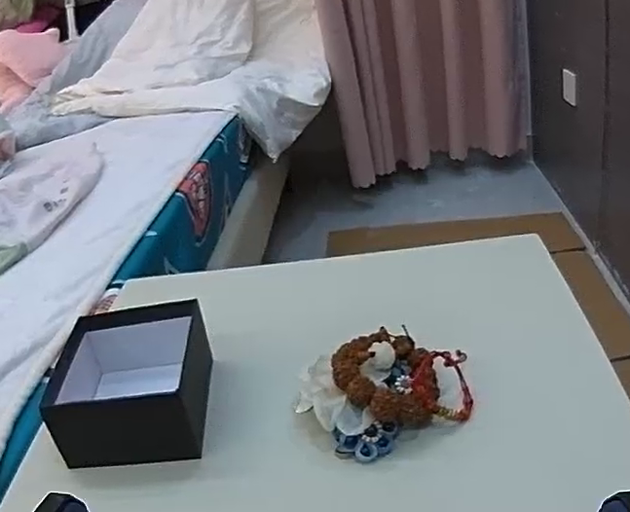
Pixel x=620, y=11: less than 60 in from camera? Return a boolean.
true
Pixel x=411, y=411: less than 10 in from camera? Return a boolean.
false
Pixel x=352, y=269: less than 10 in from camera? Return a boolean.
false
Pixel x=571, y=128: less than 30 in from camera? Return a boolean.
false
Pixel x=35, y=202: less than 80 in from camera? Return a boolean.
true
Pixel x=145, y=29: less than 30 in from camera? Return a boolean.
false
